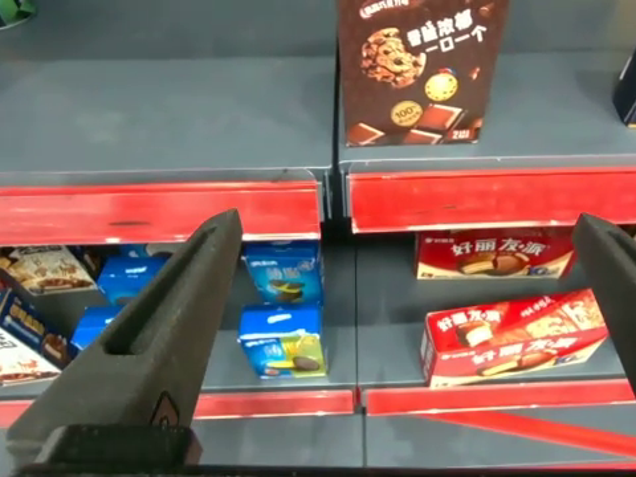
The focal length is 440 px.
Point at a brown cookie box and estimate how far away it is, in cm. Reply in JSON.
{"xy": [414, 66], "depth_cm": 25.2}
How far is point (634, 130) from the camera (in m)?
0.307
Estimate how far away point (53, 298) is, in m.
0.666
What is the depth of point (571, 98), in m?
0.329
